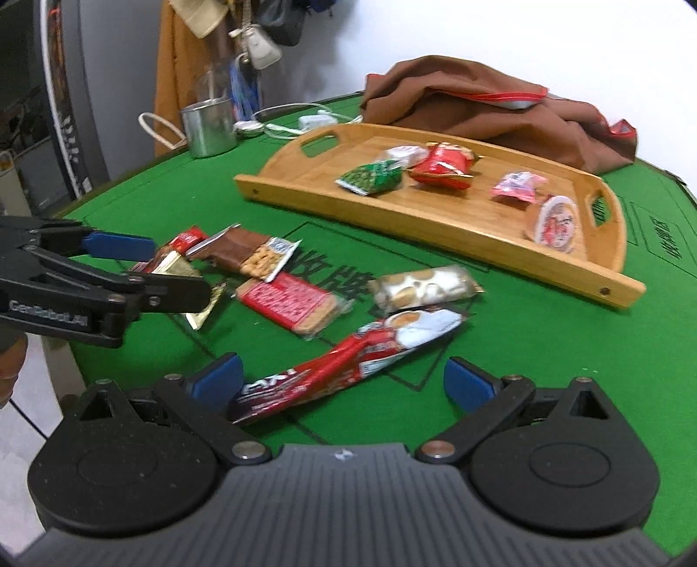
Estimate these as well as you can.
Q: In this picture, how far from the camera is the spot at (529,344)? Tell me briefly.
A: Measured from the camera, the spot at (529,344) is 6.7 inches away.
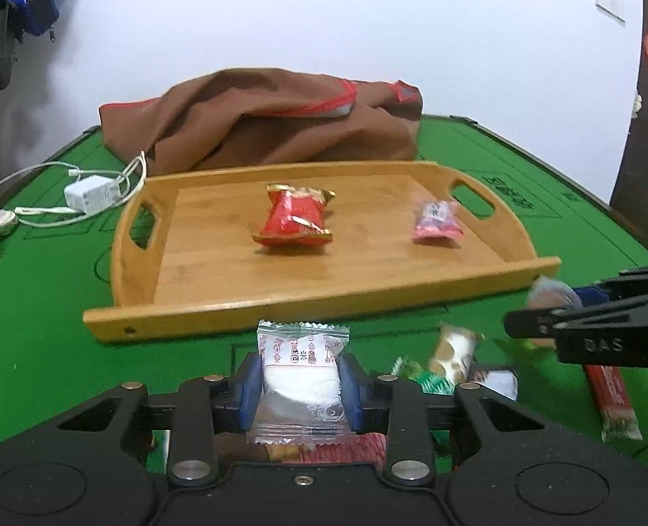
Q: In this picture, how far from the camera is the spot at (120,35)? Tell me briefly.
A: Measured from the camera, the spot at (120,35) is 26.9 inches away.
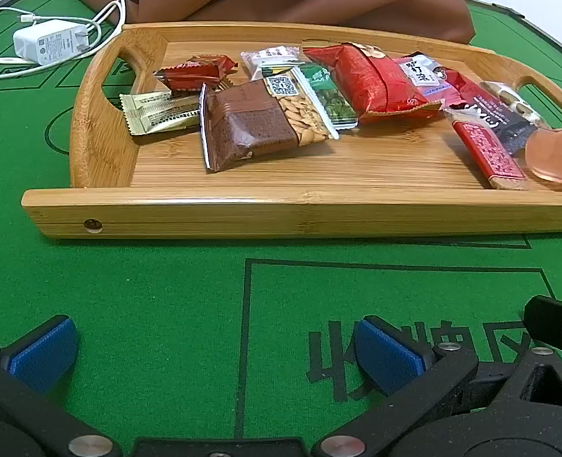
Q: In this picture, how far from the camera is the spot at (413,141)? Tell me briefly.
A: Measured from the camera, the spot at (413,141) is 10.3 inches away.
